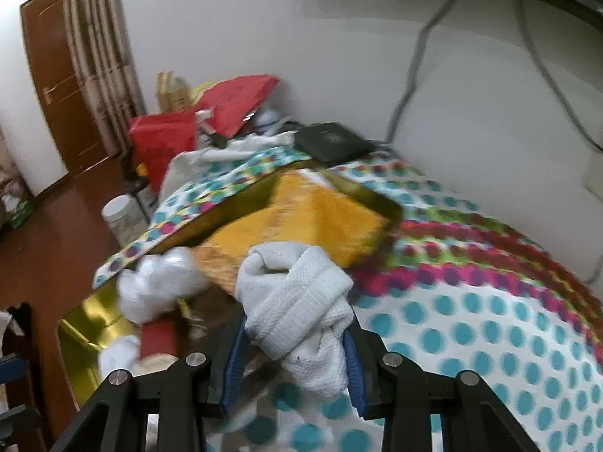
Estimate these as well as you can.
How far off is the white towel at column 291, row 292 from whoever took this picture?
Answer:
0.097 meters.
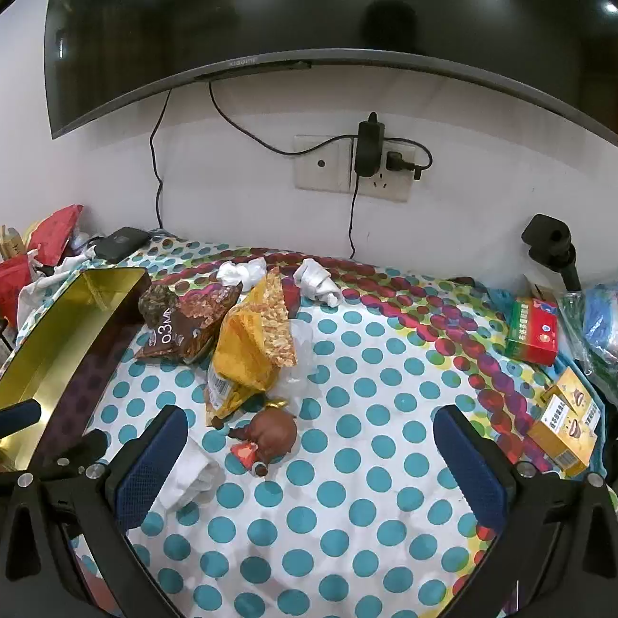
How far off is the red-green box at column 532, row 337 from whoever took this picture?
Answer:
0.290 meters.
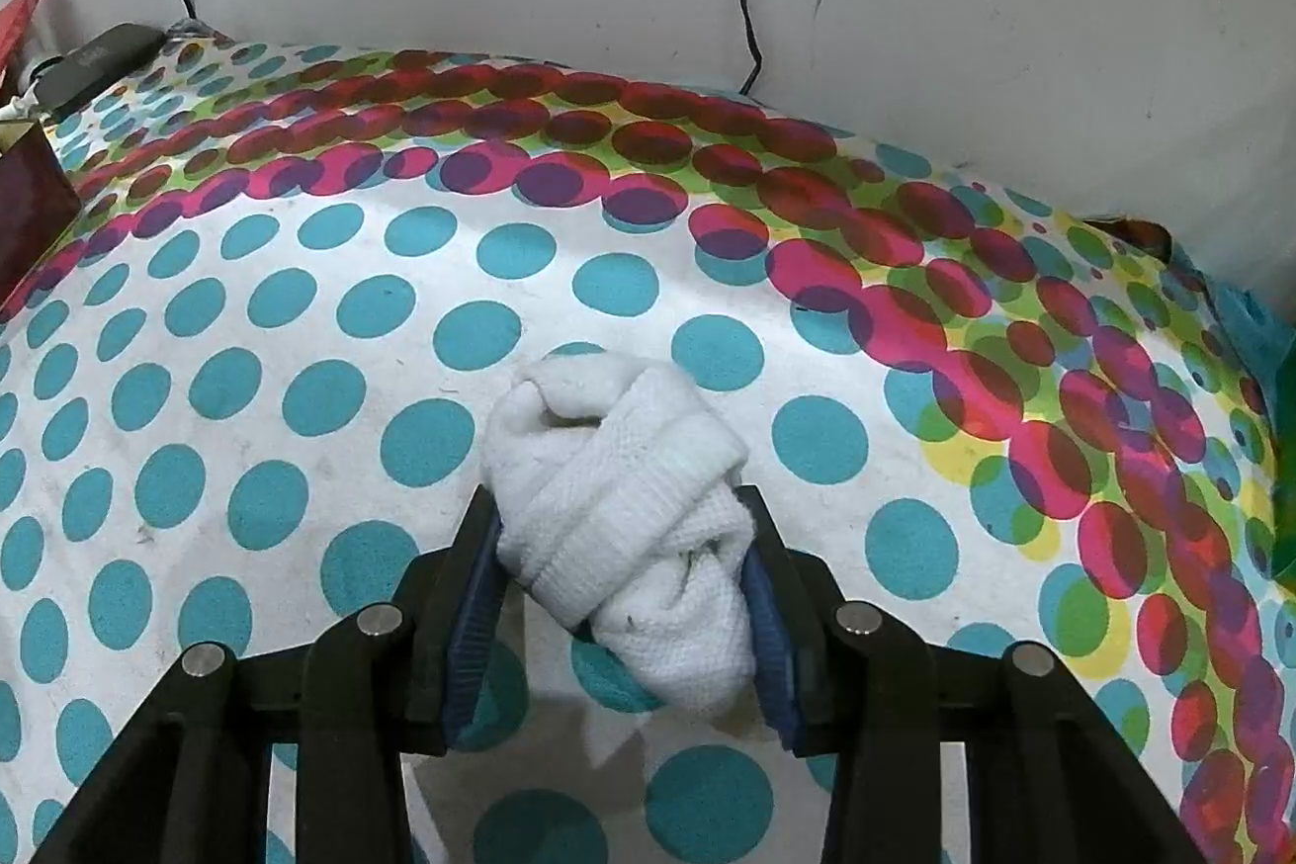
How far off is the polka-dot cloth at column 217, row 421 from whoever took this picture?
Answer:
0.139 meters.
